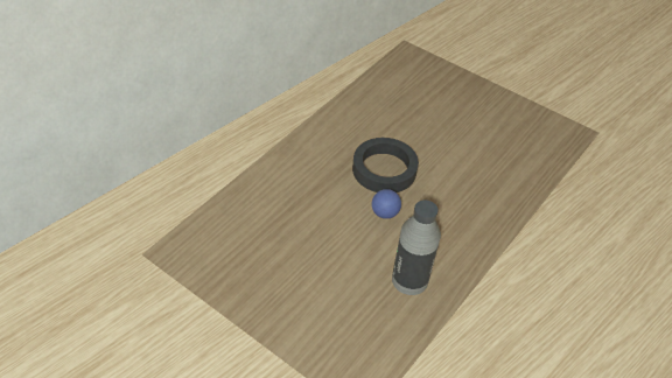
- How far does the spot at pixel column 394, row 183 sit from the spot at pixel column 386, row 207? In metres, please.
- 0.065 metres
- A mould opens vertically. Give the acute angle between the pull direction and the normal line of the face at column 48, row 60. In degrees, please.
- 90°
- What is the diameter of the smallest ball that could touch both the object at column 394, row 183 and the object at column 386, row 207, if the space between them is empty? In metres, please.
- 0.019 metres
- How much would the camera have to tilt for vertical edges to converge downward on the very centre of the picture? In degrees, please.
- 43°
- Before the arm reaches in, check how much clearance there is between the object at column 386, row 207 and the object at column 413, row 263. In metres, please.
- 0.079 metres
